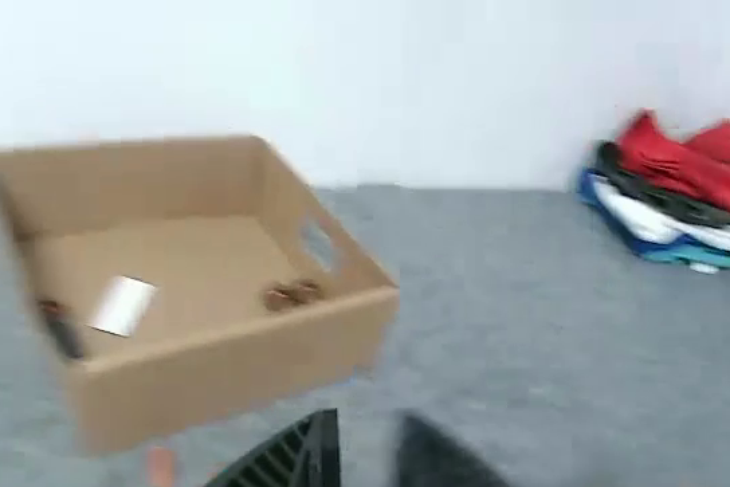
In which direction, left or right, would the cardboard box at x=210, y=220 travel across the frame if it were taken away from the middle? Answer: left
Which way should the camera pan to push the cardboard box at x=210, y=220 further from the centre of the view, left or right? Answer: right
